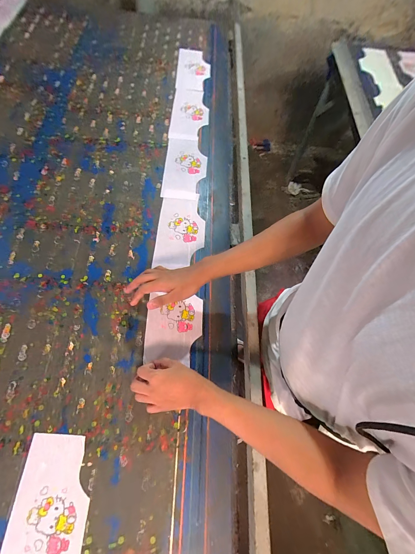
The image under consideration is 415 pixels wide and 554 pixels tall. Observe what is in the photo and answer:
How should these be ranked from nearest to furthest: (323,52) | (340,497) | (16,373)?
(340,497) < (16,373) < (323,52)

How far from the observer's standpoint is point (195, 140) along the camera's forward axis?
870 mm

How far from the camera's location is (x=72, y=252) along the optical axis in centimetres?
65.8

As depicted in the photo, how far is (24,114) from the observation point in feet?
2.91

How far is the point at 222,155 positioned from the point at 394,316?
32.07 inches

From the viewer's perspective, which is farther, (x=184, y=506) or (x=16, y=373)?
(x=16, y=373)

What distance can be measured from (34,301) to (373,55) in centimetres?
190.0

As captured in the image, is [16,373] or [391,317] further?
[16,373]

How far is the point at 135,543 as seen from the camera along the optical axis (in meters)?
0.44

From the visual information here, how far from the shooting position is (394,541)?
232mm

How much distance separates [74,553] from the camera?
42.9 cm

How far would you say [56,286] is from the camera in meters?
0.62

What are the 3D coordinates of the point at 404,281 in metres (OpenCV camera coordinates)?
(0.178, 0.004, 0.219)

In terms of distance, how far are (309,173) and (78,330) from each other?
2201 mm

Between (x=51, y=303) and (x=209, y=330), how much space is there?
0.40 metres

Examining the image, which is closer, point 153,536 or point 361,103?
point 153,536

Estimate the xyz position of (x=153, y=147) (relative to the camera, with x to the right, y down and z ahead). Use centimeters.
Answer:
(-18.4, -44.3, 82.9)

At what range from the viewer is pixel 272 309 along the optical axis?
2.151 feet

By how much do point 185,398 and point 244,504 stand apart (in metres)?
0.31

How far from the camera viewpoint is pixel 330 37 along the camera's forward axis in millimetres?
1729

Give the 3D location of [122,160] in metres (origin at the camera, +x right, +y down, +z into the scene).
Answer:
(-0.280, -0.384, 0.796)

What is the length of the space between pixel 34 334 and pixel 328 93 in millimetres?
1922

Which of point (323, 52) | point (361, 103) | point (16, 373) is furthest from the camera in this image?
point (323, 52)
